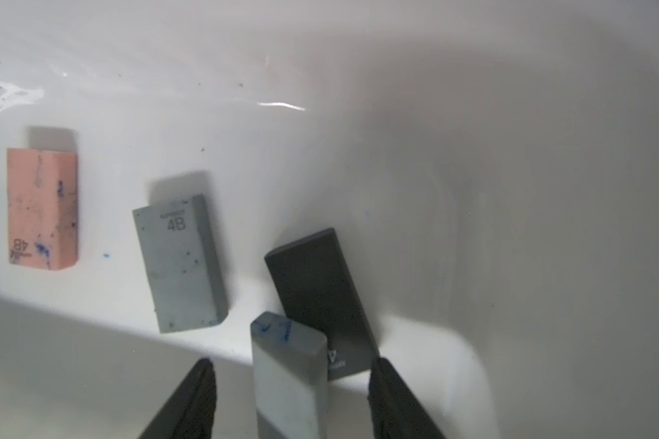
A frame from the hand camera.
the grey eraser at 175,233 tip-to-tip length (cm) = 4
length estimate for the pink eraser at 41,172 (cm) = 4
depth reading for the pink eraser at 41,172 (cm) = 12
